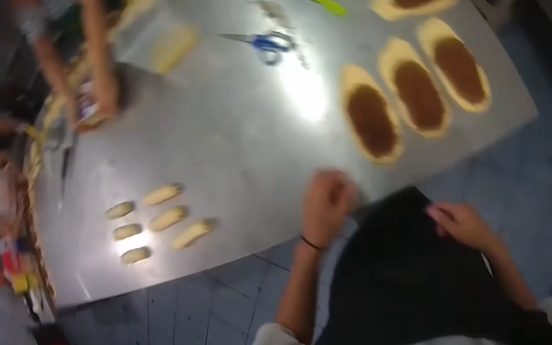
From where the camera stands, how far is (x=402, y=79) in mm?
439

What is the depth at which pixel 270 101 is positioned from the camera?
53.5 cm

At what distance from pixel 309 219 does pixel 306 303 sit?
0.514ft

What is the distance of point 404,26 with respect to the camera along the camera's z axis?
426 mm

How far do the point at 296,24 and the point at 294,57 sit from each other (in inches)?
3.07

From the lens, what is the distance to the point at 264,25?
53.3 cm

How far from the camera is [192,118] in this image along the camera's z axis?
596mm

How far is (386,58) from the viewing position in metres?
0.44

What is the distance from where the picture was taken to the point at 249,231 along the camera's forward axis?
55.0 centimetres

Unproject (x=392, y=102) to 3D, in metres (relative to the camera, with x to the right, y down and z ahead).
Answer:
(0.208, -0.126, 0.440)

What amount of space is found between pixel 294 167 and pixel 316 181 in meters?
0.12

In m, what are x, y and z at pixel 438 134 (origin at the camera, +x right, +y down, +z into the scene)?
(0.287, -0.066, 0.413)

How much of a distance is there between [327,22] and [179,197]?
506 millimetres

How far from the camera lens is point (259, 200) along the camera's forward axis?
538 mm

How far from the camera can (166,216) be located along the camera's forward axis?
24.24 inches

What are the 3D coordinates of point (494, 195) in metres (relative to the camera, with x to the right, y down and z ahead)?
(1.095, 0.148, 1.029)
